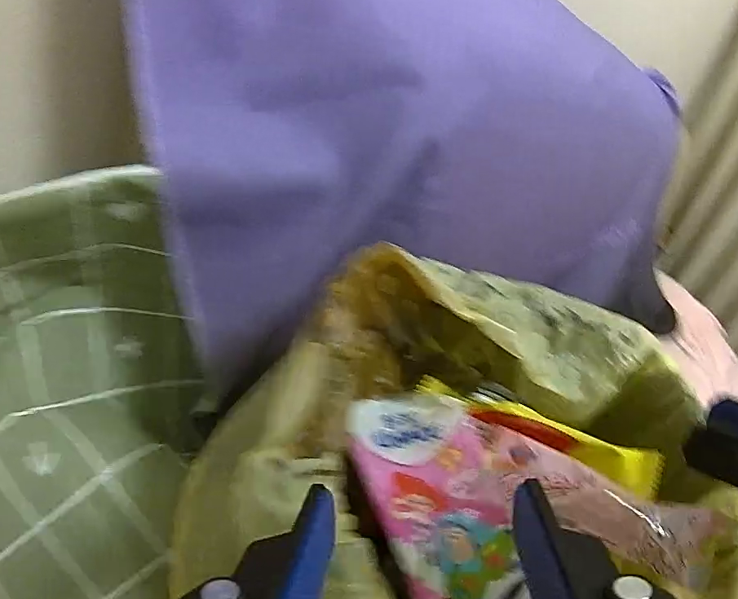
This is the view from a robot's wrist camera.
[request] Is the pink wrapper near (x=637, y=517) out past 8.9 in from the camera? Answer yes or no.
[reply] No
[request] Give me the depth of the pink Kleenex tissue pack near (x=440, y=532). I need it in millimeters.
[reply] 172 mm
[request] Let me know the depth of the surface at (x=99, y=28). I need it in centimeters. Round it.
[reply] 22 cm
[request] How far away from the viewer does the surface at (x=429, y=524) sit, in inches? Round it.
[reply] 7 in
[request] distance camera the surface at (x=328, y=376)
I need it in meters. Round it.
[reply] 0.18 m
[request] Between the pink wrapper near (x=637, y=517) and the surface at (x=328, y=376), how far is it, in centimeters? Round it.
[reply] 14 cm
